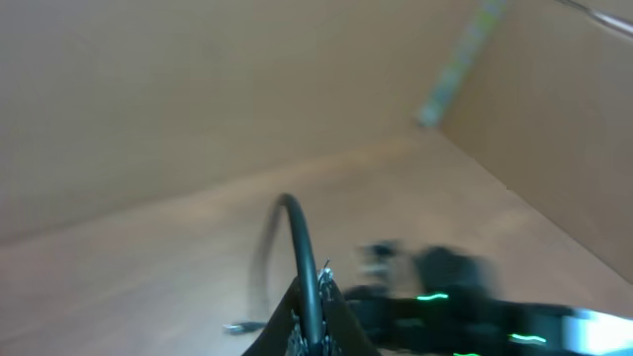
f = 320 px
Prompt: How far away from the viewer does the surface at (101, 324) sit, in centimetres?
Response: I'd estimate 45.9 cm.

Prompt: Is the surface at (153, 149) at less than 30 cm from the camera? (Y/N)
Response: N.

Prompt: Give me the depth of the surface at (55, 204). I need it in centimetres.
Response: The surface at (55, 204) sits about 51.9 cm away.

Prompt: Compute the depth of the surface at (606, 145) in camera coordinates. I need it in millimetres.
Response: 738 mm from the camera.

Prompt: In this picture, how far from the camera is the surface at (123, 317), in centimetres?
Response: 47.3 cm, roughly.

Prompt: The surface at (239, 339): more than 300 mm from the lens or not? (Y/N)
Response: Y.

